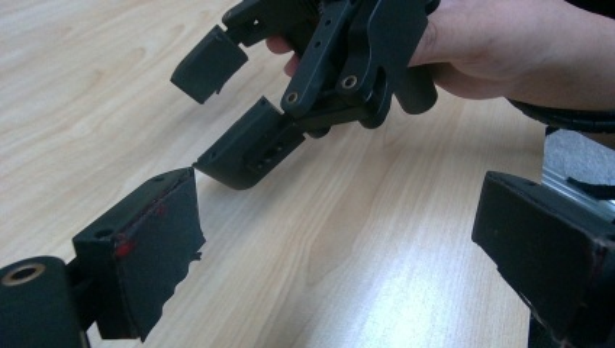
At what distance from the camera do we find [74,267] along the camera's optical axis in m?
0.063

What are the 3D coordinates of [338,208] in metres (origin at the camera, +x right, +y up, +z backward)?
(0.021, -0.023, -0.213)

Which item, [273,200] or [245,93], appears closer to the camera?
[273,200]

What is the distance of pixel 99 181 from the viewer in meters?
0.195

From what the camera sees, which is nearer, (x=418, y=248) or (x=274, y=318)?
(x=274, y=318)

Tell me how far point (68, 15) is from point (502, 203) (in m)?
0.366

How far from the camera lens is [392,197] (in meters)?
0.226

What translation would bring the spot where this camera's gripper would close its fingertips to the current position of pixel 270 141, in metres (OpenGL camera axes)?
(-0.024, 0.020, -0.010)

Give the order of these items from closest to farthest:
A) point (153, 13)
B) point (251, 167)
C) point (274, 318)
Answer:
point (251, 167)
point (274, 318)
point (153, 13)

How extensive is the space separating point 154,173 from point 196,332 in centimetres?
10.3

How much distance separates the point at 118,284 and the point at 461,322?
18.7 centimetres

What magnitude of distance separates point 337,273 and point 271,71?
7.34 inches

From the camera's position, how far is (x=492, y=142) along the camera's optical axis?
279 mm

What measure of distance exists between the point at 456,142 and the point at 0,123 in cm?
33.7

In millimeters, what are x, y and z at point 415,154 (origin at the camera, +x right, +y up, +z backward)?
(87, 16, -255)

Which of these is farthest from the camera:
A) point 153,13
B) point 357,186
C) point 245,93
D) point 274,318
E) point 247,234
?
point 153,13

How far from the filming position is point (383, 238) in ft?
0.674

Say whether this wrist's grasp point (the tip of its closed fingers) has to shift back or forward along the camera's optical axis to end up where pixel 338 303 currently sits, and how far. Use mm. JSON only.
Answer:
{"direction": "forward", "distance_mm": 63}

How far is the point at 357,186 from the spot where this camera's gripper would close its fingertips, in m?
0.116

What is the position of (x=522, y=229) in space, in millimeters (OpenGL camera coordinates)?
(52, -13, -75)

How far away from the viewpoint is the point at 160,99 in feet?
0.795

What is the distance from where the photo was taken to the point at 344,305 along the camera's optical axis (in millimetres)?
177

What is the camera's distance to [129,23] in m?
0.290

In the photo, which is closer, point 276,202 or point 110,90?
point 276,202

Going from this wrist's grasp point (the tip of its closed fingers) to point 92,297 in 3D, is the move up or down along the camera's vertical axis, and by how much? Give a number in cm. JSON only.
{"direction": "down", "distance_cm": 1.7}

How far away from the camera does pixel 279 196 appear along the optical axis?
21.1cm

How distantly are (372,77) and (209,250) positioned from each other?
0.435ft
